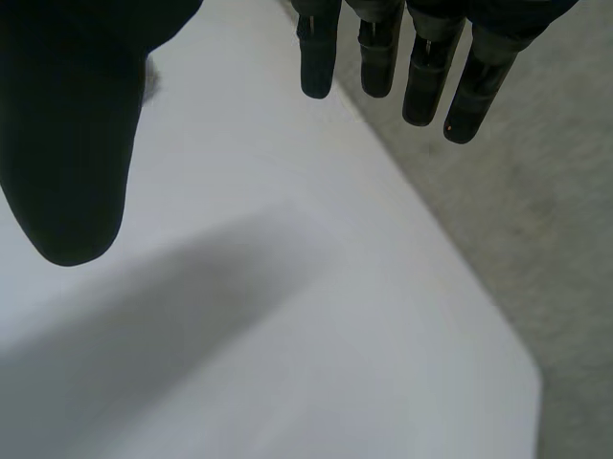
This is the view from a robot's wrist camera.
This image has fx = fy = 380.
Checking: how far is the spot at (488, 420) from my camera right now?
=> Close to 49.4 centimeters.
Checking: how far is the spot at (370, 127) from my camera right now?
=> Close to 72.8 centimeters.
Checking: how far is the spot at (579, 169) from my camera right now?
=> Close to 56.3 centimeters.
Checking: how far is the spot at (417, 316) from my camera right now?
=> Close to 51.0 centimeters.
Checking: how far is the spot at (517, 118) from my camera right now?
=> Close to 59.0 centimeters.
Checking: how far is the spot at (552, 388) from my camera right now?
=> Close to 67.3 centimeters.
